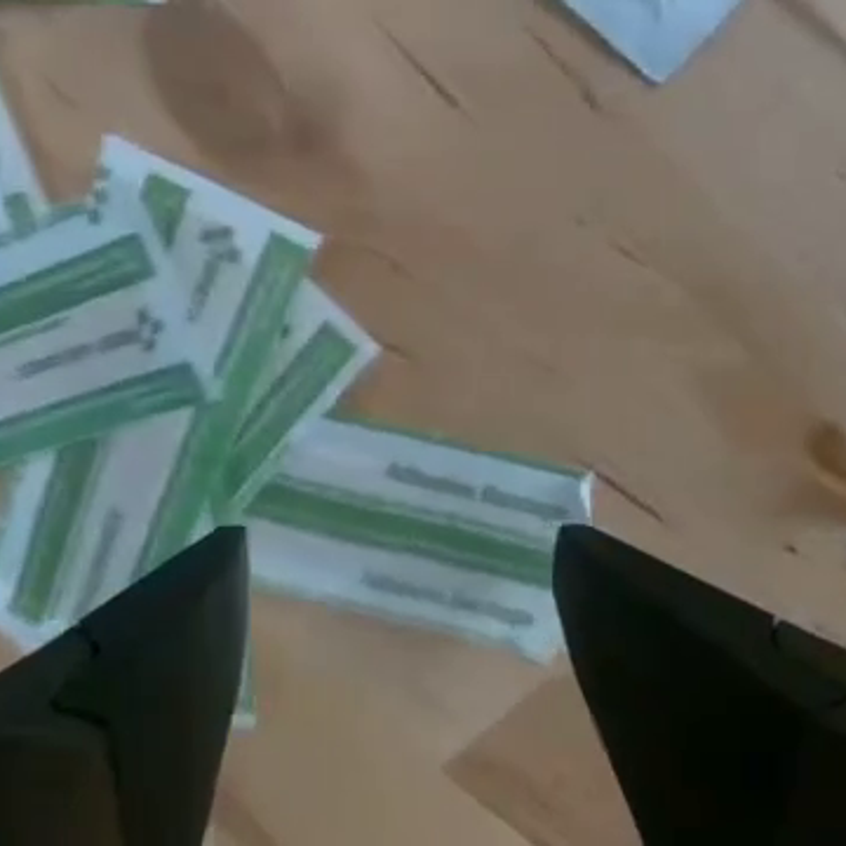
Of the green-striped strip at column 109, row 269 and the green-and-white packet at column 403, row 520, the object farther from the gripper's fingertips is the green-striped strip.
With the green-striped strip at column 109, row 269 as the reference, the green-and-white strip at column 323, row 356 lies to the right in the picture.
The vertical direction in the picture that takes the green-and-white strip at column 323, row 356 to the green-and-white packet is down.
